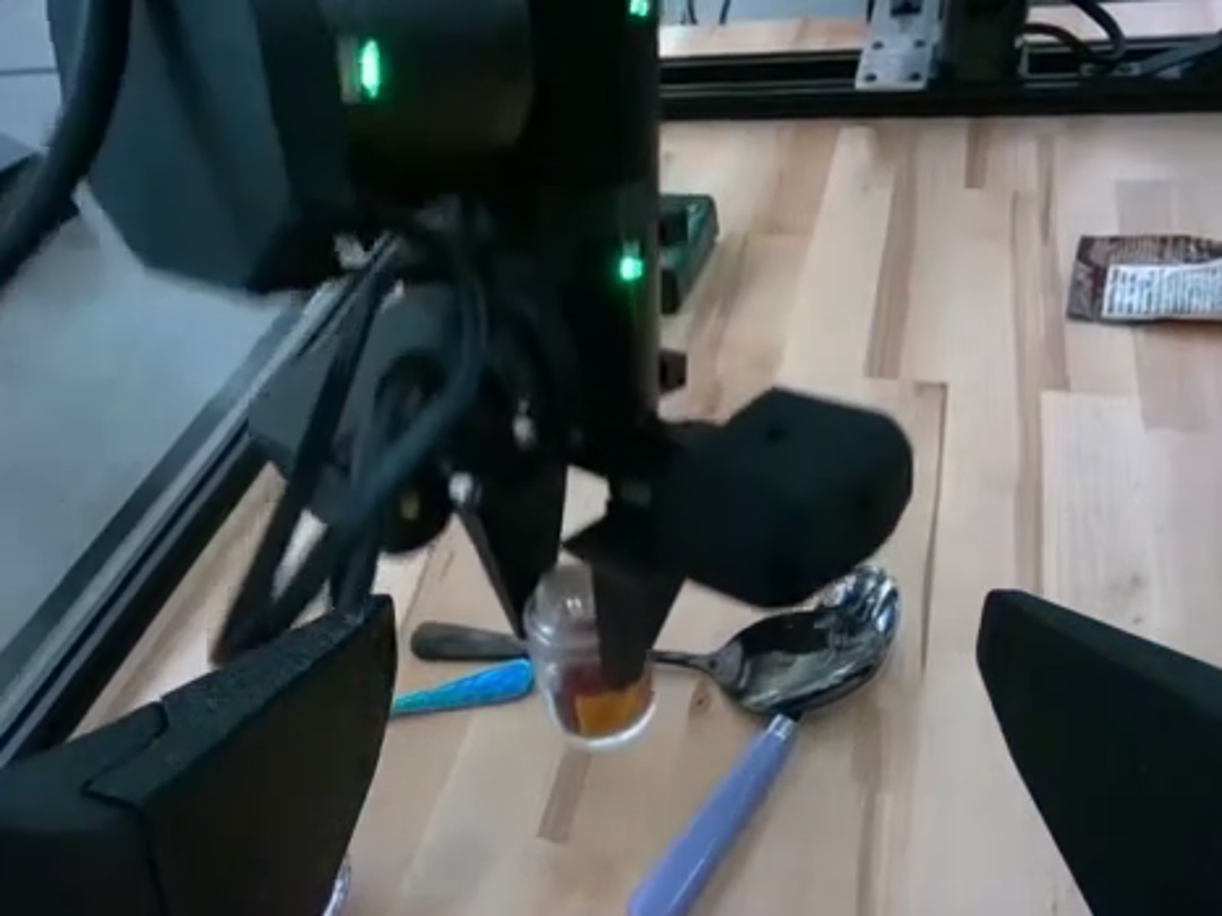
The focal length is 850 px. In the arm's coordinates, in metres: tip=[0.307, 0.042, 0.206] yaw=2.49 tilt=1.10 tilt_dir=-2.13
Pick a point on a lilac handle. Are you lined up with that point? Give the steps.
Lilac handle: at (665, 893)
Where the gripper would land, going straight down: below the picture
Gap right in the picture ≈ -0.030 m
Gap up in the picture ≈ 0.031 m
Picture right, in the arm's axes = (cos(yaw), sin(yaw)) = (cos(2.49), sin(2.49)) = (-0.795, 0.606)
Picture up, in the arm's axes = (-sin(yaw), cos(yaw)) = (-0.606, -0.795)
Move = gap right × picture right + gap up × picture up = -0.030 × (-0.795, 0.606) + 0.031 × (-0.606, -0.795) = (0.005, -0.043) m
New position = tip + move = (0.307, 0.042) + (0.005, -0.043) = (0.312, -0.001) m
Length of the move = √(0.005² + (-0.043)²) = 0.043 m
Lined up (within 0.02 m)? 0.043 ≥ 0.02, so no
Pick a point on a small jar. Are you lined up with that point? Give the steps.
Small jar: at (600, 715)
Where the gripper would land, going straight down: below the picture
Gap right in the picture ≈ -0.045 m
Gap up in the picture ≈ 0.077 m
Picture right, in the arm's axes = (cos(yaw), sin(yaw)) = (cos(2.49), sin(2.49)) = (-0.795, 0.606)
Picture up, in the arm's axes = (-sin(yaw), cos(yaw)) = (-0.606, -0.795)
Move = gap right × picture right + gap up × picture up = -0.045 × (-0.795, 0.606) + 0.077 × (-0.606, -0.795) = (-0.011, -0.088) m
New position = tip + move = (0.307, 0.042) + (-0.011, -0.088) = (0.296, -0.046) m
Length of the move = √((-0.011)² + (-0.088)²) = 0.089 m
Lined up (within 0.02 m)? 0.089 ≥ 0.02, so no
